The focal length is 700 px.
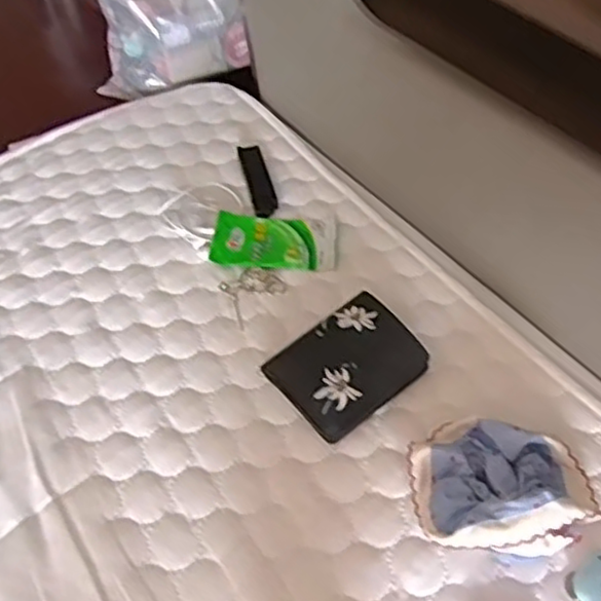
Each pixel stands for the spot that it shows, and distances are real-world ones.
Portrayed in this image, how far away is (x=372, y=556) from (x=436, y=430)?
0.108 meters

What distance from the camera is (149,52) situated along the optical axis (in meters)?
0.871

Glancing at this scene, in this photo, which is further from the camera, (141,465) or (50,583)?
(141,465)

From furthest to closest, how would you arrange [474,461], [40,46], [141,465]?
[40,46], [141,465], [474,461]

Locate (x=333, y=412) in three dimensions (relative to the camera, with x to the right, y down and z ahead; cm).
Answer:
(2.7, 8.9, 55.5)

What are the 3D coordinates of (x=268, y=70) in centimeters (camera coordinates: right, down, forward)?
(-3.4, -26.7, 82.5)

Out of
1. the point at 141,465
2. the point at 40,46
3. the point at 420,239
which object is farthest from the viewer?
the point at 40,46

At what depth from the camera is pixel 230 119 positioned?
0.829m

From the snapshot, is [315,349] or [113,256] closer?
[315,349]

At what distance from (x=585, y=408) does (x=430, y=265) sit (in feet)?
0.648

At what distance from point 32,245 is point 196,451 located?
30.0 cm

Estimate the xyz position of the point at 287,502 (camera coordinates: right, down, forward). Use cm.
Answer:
(-0.9, 15.4, 53.6)

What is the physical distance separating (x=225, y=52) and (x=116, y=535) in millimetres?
607

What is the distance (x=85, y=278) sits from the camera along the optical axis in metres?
0.698

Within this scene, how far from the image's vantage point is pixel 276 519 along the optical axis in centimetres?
52.9

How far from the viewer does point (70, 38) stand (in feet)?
3.942

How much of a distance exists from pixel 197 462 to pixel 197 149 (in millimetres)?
382

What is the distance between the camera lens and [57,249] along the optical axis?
72.5 centimetres

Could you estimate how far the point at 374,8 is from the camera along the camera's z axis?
0.648 meters

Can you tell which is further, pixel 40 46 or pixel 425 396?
pixel 40 46

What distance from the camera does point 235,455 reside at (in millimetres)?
564

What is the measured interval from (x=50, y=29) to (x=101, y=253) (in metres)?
0.646

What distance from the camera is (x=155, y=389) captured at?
1.997 ft
